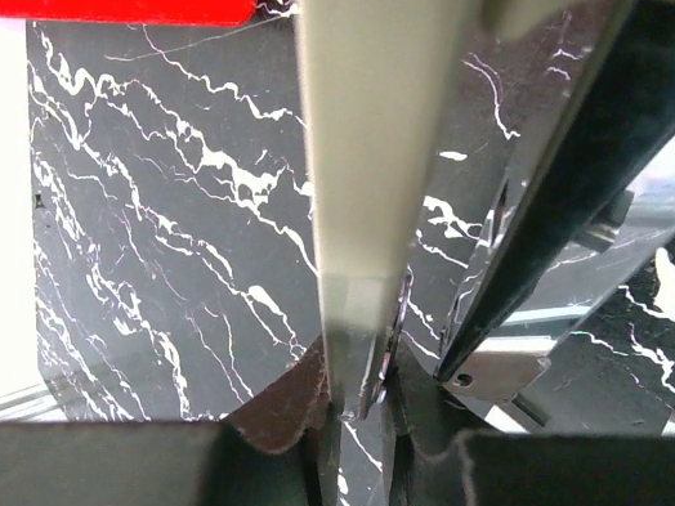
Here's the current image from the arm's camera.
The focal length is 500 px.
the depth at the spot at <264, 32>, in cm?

The spot at <264, 32> sits about 22.8 cm away.

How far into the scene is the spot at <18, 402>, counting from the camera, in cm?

Roughly 59.4 cm from the viewpoint.

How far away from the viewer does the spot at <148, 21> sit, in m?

The camera is 0.189 m from the spot at <148, 21>.

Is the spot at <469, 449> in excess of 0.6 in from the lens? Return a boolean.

true

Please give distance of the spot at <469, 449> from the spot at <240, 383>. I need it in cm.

Best guess: 27.3 cm.

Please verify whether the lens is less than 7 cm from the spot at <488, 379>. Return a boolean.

false

